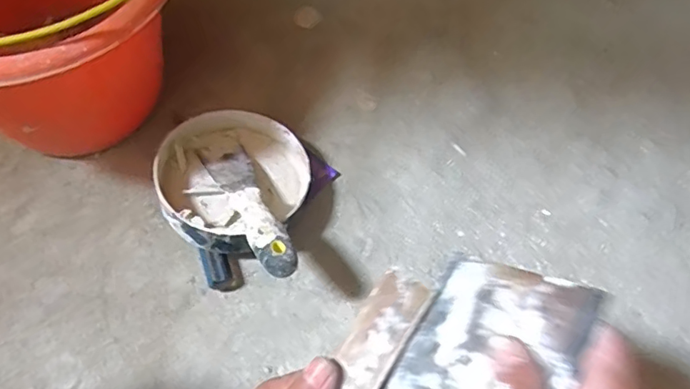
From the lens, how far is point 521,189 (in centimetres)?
56.4

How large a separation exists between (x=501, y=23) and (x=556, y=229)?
287mm

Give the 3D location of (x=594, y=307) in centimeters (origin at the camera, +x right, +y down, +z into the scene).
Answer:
(11.9, 5.4, 25.6)

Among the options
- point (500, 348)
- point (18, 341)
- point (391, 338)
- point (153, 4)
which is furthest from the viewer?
point (18, 341)

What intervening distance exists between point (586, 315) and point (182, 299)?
0.38 meters

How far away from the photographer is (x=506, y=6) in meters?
0.69

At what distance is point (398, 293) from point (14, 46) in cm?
34.0

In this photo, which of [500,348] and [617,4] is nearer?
[500,348]

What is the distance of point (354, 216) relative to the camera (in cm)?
55.8

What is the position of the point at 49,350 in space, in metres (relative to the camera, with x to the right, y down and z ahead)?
(-0.276, 0.145, 0.503)

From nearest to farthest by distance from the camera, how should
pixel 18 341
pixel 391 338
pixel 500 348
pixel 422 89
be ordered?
1. pixel 500 348
2. pixel 391 338
3. pixel 18 341
4. pixel 422 89

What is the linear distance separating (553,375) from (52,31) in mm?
413

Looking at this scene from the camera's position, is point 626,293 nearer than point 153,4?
No

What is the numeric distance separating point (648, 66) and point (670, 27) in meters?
0.07

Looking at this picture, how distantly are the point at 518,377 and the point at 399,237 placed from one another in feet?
1.01

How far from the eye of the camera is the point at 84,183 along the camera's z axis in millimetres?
579

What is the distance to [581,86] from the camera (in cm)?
62.8

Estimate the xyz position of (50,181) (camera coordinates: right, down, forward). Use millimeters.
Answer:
(-318, -13, 580)

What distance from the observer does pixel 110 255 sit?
1.783 feet

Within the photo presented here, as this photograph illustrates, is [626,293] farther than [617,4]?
No

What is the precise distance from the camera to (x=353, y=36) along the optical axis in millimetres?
669

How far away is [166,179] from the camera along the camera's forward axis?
1.765ft

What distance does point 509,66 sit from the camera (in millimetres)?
645
